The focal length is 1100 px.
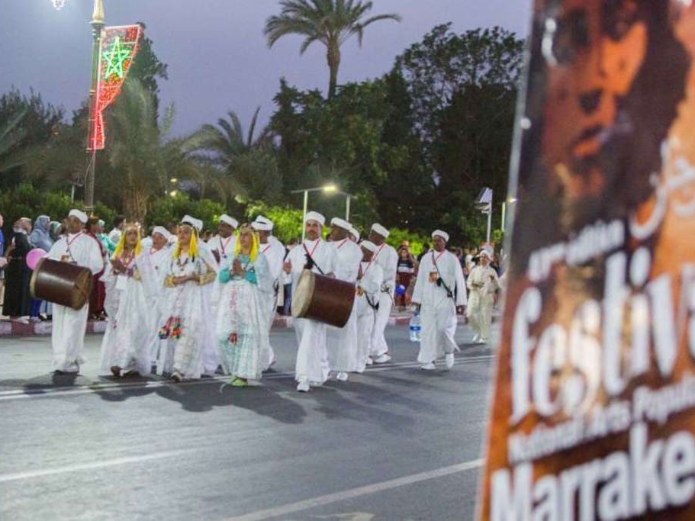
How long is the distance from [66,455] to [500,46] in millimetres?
49653

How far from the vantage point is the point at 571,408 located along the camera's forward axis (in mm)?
1843

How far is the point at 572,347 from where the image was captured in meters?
1.83

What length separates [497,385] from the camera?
6.19ft

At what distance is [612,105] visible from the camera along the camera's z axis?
1854 millimetres

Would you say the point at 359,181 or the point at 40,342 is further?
the point at 359,181

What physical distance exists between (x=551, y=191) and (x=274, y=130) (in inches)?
1780

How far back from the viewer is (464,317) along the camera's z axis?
97.8 feet

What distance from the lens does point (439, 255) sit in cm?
1551

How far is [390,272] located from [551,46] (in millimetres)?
13792

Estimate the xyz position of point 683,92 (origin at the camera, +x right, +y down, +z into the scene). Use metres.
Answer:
(0.58, -0.29, 1.91)

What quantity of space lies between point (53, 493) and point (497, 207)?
52357 millimetres

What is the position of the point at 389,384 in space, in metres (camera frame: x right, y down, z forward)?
(0.49, 1.44, 12.79)

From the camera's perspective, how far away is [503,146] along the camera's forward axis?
181 ft

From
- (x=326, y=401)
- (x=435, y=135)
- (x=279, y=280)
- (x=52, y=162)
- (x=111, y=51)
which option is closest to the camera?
(x=326, y=401)

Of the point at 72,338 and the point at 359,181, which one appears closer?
the point at 72,338

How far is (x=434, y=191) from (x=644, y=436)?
53.2 m

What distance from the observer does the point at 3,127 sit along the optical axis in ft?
113

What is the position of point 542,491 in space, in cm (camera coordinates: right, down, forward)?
(33, 39, 188)

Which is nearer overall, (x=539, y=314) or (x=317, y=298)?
(x=539, y=314)

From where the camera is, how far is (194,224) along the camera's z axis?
42.5ft

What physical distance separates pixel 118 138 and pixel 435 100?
26.9m

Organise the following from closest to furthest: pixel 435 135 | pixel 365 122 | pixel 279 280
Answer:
pixel 279 280
pixel 365 122
pixel 435 135
